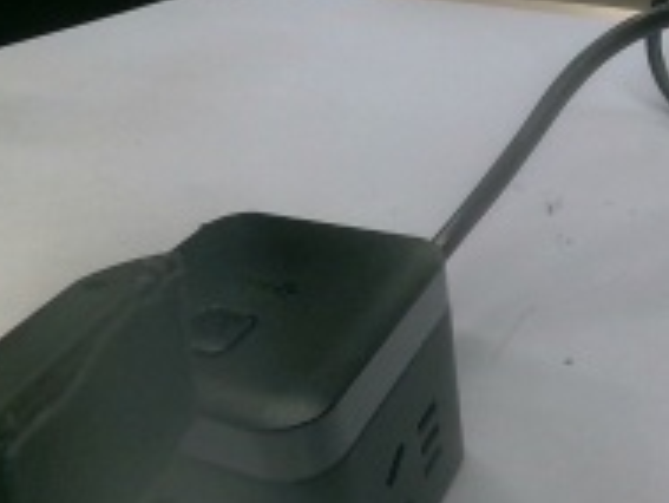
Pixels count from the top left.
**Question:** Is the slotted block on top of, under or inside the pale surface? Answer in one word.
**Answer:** On

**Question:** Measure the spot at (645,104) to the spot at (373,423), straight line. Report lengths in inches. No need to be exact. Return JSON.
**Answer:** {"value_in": 11}

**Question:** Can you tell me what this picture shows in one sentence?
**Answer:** A dark grey block with narrow slots in its side and a grey cord running from its back corner sits on a white surface.

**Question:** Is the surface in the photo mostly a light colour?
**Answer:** Yes, the surface is mostly white.

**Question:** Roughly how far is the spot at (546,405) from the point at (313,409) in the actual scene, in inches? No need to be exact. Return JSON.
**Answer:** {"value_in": 4}

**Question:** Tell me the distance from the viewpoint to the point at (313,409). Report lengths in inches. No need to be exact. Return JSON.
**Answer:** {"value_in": 5}

